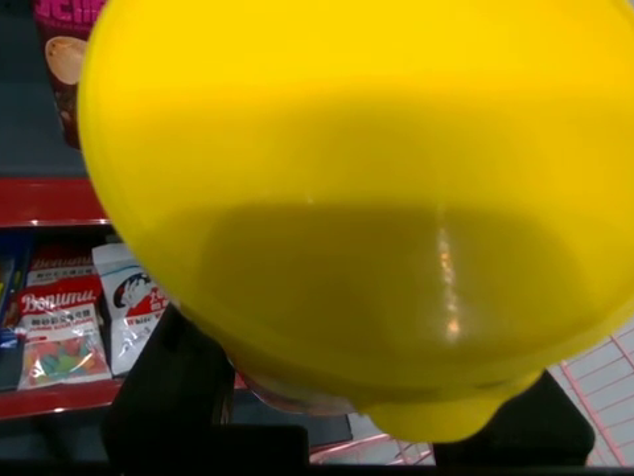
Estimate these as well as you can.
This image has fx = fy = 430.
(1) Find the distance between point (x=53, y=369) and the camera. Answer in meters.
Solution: About 0.626 m
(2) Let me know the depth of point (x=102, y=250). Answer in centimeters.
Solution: About 71.7 cm
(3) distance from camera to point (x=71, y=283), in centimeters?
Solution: About 68.7 cm
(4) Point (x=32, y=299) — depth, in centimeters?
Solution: About 65.6 cm
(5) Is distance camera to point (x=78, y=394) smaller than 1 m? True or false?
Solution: True
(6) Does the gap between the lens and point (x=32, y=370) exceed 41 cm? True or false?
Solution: True
